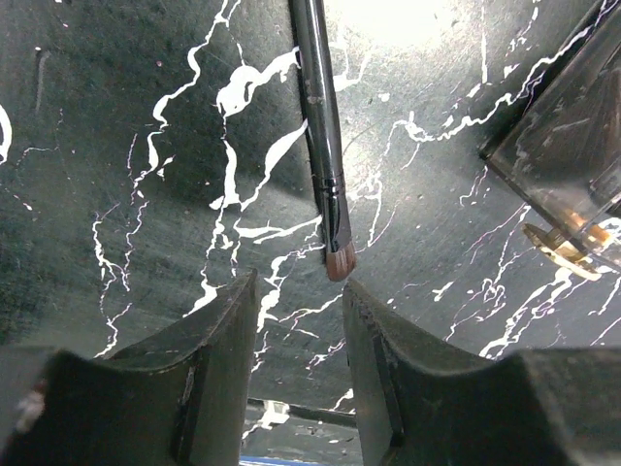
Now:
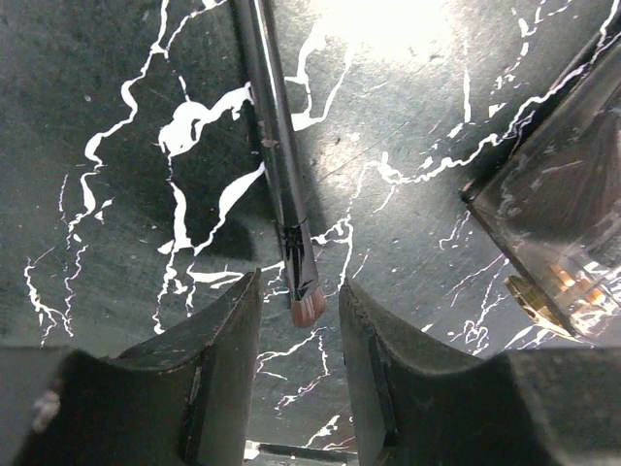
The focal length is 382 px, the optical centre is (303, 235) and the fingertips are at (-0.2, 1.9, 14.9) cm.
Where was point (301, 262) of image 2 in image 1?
[336, 218]
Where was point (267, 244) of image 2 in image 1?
[306, 199]
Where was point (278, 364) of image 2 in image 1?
[311, 321]
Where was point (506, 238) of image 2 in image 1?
[523, 187]
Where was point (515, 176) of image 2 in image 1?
[528, 133]
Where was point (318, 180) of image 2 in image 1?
[352, 138]
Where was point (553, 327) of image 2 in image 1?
[570, 265]
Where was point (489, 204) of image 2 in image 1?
[505, 160]
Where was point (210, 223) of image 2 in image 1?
[256, 180]
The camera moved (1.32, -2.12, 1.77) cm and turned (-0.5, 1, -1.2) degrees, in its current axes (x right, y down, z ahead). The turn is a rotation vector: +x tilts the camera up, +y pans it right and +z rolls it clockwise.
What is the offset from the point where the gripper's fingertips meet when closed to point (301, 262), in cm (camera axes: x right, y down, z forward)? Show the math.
Same point in image 1: (336, 218)
Lens distortion: small
Corrected for the turn = (336, 218) rotated by (0.5, -1, 1.2) degrees = (330, 215)
Shift in y = 215 - 262 = -47 px
Pixels from centre = 215 - 235 = -20 px
Depth = (focal length * move down - pixels from centre * move ahead) / shift = (382 * (-2.12) - (-20) * 1.77) / (-47) = (-809.84 - (-35.4)) / (-47) = -774.44 / (-47) = 16.5 cm
Right of the camera = (x - centre x) * depth / focal length = (301 - 303) * 16.5 / 382 = -0.1 cm
Down from the camera = (y - centre y) * depth / focal length = (262 - 235) * 16.5 / 382 = 1.2 cm
Offset = (right, down, depth) - fingertips = (-0.1, 1.2, 16.5) - (-0.2, 1.9, 14.9) = (0.1, -0.7, 1.6) cm
Between the fingers? no
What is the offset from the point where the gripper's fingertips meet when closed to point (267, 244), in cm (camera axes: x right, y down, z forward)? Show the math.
Same point in image 1: (306, 199)
Lens distortion: small
Corrected for the turn = (306, 199) rotated by (0.5, -1, 1.2) degrees = (300, 196)
Shift in y = 196 - 244 = -48 px
Pixels from centre = 196 - 235 = -39 px
Depth = (focal length * move down - pixels from centre * move ahead) / shift = (382 * (-2.12) - (-39) * 1.77) / (-48) = (-809.84 - (-69.03)) / (-48) = -740.81 / (-48) = 15.4 cm
Right of the camera = (x - centre x) * depth / focal length = (267 - 303) * 15.4 / 382 = -1.5 cm
Down from the camera = (y - centre y) * depth / focal length = (244 - 235) * 15.4 / 382 = 0.4 cm
Offset = (right, down, depth) - fingertips = (-1.5, 0.4, 15.4) - (-0.2, 1.9, 14.9) = (-1.3, -1.5, 0.5) cm
Between the fingers? maybe
